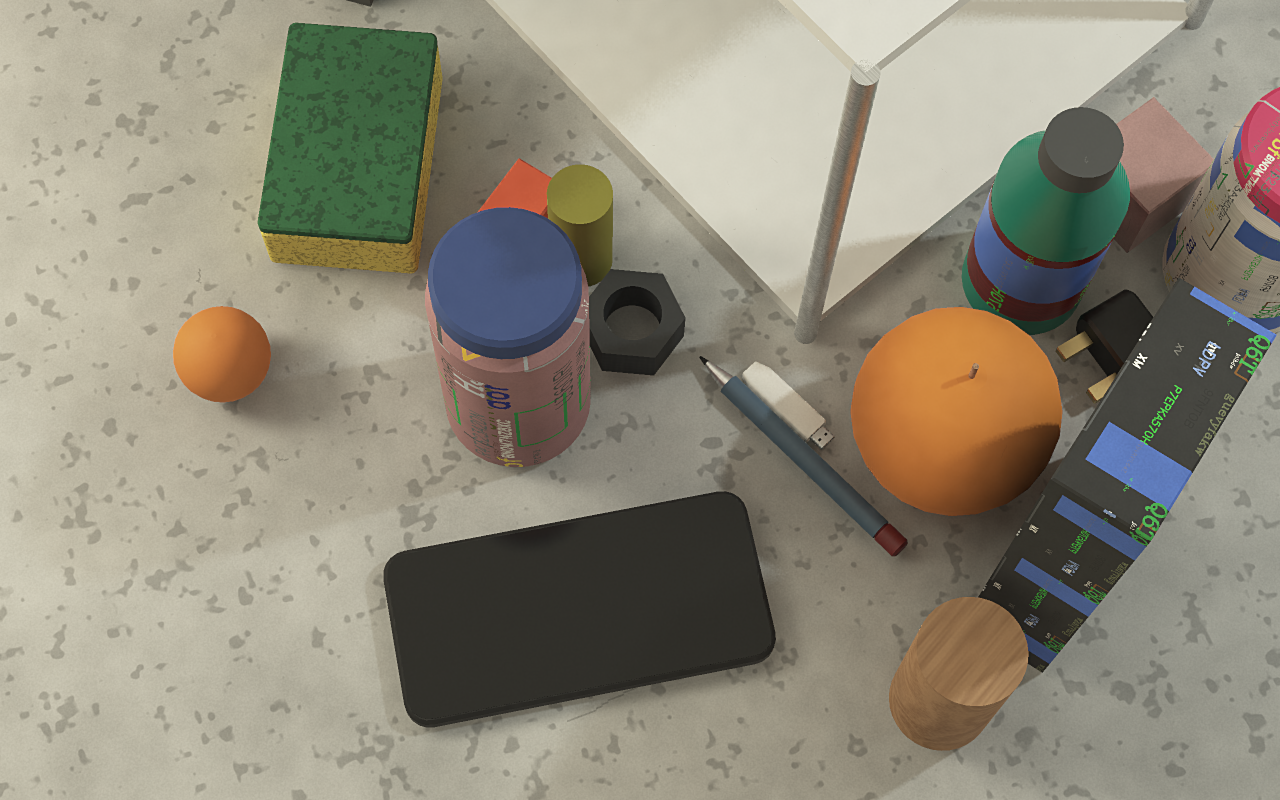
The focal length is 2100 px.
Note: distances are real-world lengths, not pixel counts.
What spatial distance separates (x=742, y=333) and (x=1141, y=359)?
234 mm

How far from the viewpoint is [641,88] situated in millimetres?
931

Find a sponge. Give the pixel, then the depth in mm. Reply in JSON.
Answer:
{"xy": [351, 148], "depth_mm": 885}

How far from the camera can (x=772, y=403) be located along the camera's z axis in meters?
0.879

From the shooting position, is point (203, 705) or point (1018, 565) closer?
point (1018, 565)

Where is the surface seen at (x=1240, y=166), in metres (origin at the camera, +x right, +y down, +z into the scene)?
(0.230, -0.090, 0.804)

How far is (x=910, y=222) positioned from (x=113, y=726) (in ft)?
1.292

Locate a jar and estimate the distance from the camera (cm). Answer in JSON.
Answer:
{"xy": [511, 335], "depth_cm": 75.3}

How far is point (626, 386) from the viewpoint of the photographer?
2.913 ft

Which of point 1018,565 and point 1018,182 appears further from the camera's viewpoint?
point 1018,182

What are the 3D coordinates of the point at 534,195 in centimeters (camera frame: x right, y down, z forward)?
(-4.5, -8.7, 89.6)

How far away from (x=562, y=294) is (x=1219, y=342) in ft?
0.755

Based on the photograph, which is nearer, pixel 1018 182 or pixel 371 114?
pixel 1018 182

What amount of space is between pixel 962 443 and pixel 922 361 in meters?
0.036

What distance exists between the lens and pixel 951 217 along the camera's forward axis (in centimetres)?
91.9

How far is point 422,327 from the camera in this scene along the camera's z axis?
89.6cm

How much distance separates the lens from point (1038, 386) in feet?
2.675

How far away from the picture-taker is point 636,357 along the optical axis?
2.862 feet

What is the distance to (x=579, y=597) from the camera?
84.6 centimetres
